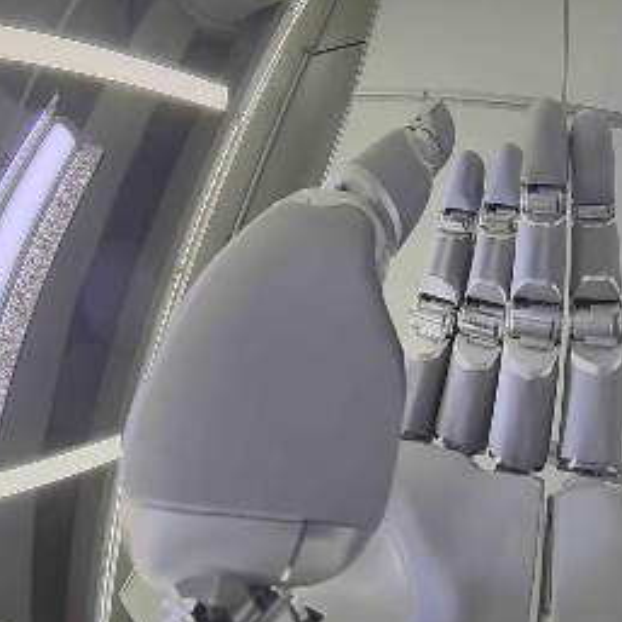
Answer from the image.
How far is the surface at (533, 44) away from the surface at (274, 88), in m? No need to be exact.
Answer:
1.3
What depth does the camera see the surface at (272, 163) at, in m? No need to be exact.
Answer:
1.6
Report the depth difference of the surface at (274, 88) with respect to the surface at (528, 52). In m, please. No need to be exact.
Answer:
0.8
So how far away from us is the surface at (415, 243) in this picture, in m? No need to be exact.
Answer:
1.0
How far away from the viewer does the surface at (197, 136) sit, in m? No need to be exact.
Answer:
1.5
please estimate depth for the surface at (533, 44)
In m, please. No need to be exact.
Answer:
0.8
